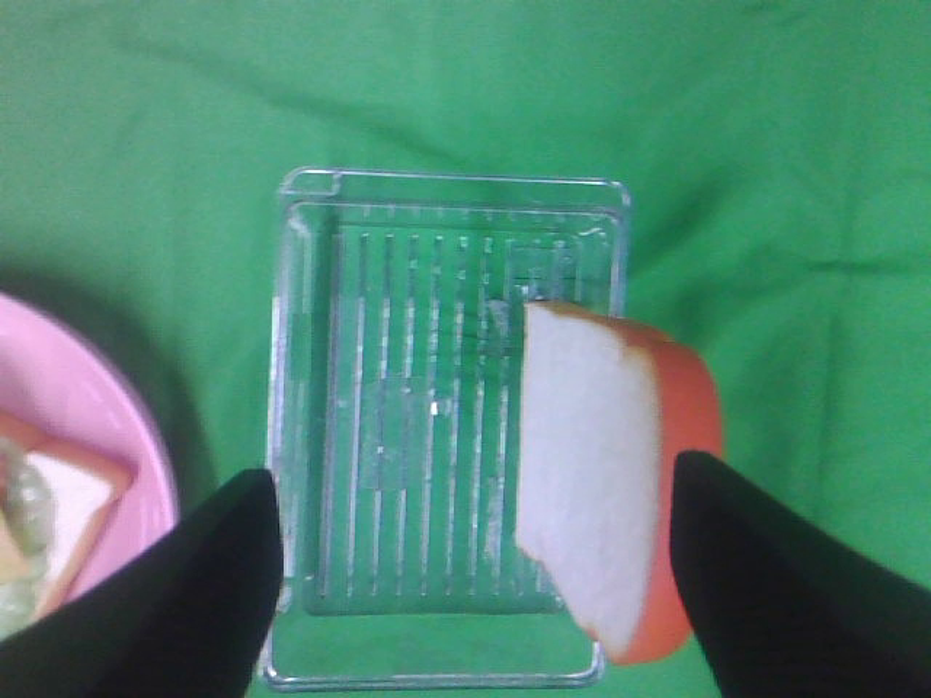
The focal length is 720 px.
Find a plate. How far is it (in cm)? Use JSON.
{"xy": [60, 384], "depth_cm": 31.1}
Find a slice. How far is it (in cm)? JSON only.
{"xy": [618, 399], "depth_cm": 22.7}
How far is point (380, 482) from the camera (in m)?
0.33
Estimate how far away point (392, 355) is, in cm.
33.0
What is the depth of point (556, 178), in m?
0.32
